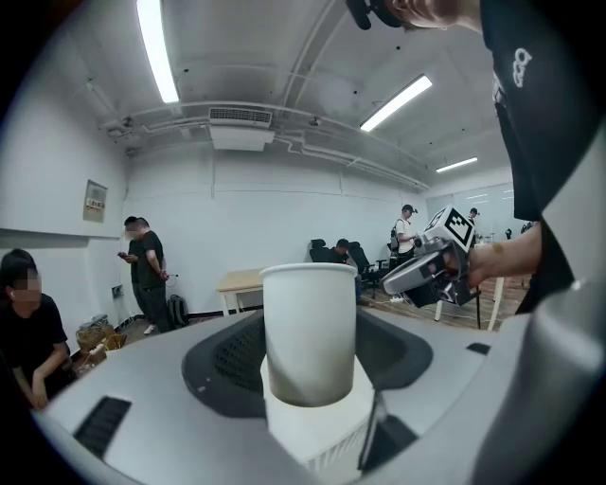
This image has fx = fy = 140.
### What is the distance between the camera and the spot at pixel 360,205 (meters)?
3.33

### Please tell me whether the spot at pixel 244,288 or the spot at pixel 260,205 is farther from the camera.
spot at pixel 260,205

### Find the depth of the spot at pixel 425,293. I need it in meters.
0.19

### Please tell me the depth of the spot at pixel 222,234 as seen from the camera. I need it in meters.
2.19

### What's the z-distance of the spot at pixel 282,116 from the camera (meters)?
2.06

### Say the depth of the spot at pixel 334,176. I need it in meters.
3.07

